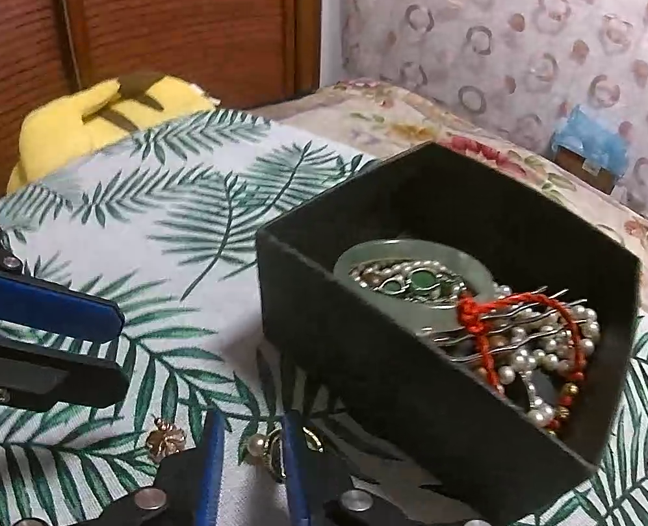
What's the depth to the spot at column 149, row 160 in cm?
Roughly 29.8 cm.

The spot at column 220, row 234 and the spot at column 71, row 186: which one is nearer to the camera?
It looks like the spot at column 220, row 234 is nearer.

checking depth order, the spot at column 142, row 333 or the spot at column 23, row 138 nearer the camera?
The spot at column 142, row 333 is nearer.

